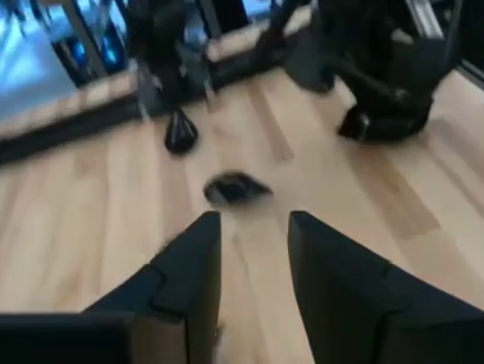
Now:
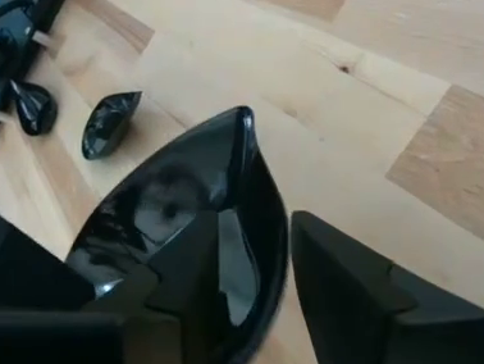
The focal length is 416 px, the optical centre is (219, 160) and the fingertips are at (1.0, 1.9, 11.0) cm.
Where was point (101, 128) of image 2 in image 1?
[224, 188]
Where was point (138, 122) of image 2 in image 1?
[254, 207]
